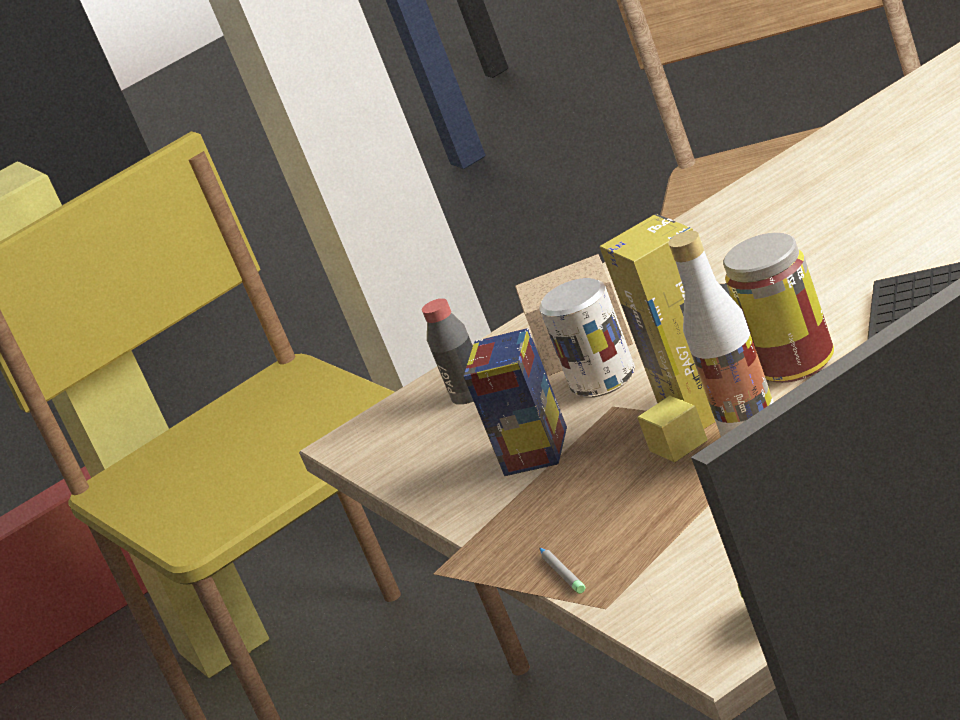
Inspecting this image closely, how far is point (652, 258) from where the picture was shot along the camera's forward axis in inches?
91.68

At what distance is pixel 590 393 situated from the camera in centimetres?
254.7

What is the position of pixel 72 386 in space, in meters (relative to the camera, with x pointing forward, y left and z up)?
(3.608, 0.617, -0.040)

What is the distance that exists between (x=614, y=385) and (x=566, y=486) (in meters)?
0.176

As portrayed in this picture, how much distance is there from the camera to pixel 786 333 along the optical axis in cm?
240.0

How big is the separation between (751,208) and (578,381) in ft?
1.333

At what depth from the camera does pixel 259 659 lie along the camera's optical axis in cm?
384.6

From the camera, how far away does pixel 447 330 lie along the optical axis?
2608mm

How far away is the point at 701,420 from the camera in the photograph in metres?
2.406

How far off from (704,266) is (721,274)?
0.442 metres

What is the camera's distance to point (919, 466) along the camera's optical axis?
1852mm

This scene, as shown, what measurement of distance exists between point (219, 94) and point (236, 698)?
2.994 m

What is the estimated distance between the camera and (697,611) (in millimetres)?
2135

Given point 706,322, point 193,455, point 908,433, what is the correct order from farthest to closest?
point 193,455 > point 706,322 > point 908,433

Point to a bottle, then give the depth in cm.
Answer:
(449,348), 261.2 cm

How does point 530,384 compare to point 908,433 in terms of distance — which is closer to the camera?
point 908,433

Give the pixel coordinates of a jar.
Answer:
(779, 306)

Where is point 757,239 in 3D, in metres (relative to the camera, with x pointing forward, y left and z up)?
(2.427, -0.283, 0.123)

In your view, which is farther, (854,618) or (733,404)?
(733,404)
